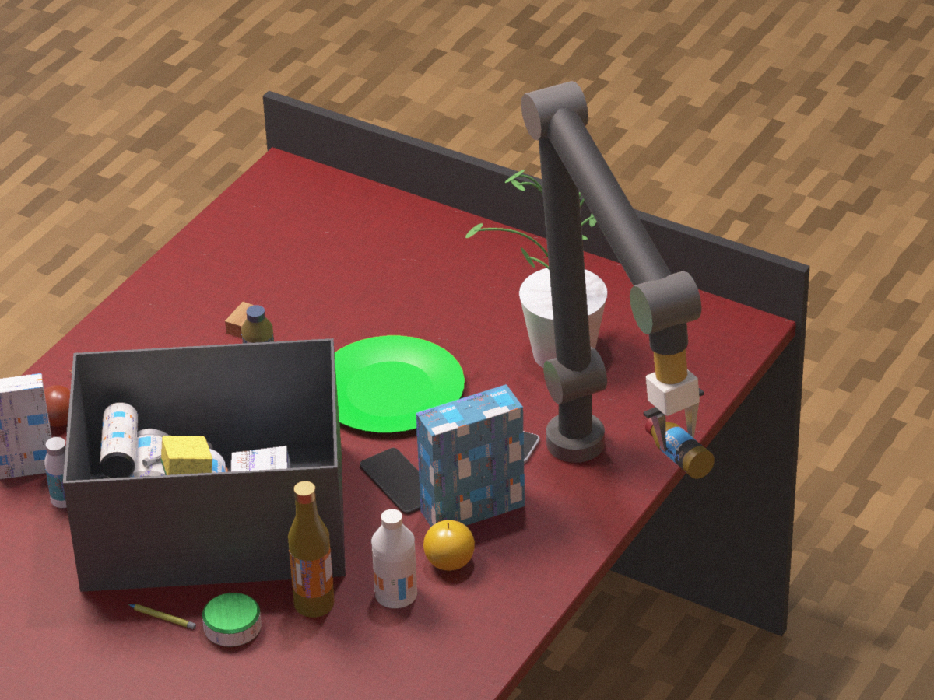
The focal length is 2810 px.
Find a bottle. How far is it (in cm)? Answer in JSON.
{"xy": [394, 562], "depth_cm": 412.9}
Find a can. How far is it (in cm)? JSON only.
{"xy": [119, 441], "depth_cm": 427.6}
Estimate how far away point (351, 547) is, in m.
4.29
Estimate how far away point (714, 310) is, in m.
4.72
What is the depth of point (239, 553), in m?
4.20
